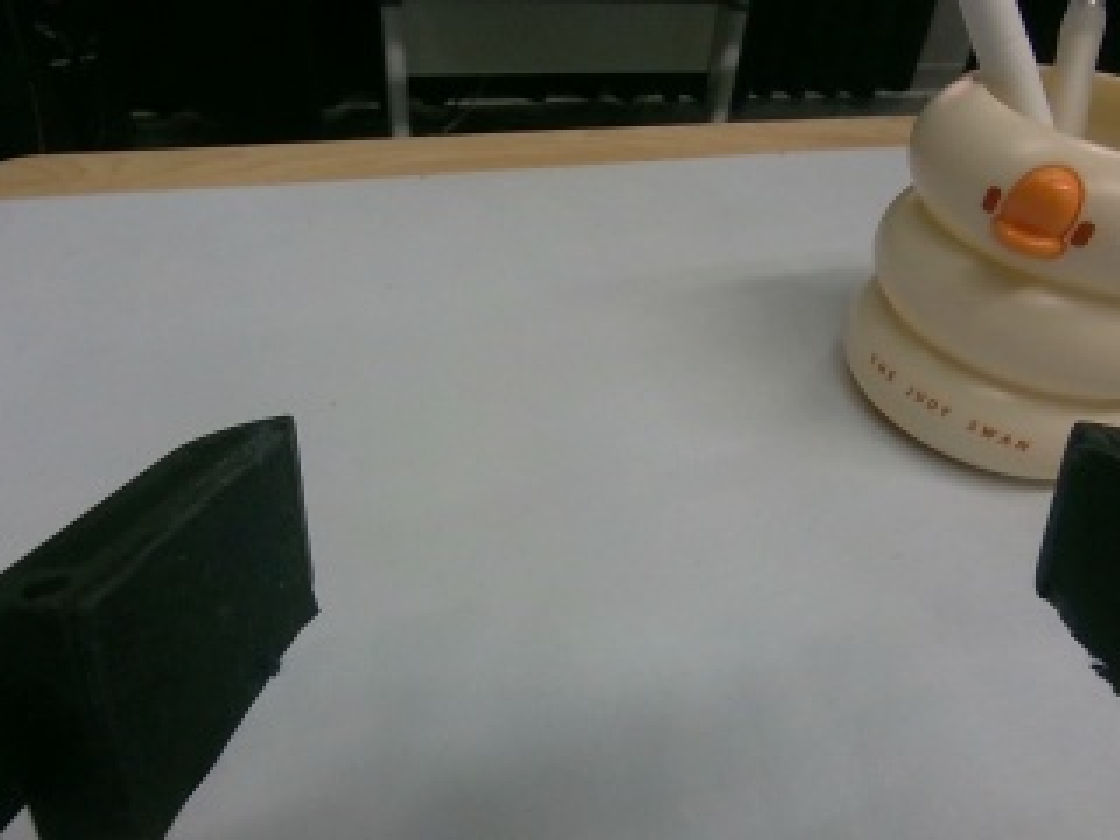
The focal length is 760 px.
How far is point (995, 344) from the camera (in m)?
0.21
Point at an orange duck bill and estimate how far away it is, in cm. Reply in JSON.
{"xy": [1037, 208], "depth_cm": 18.2}
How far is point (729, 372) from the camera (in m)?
0.27
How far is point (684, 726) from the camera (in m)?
0.17
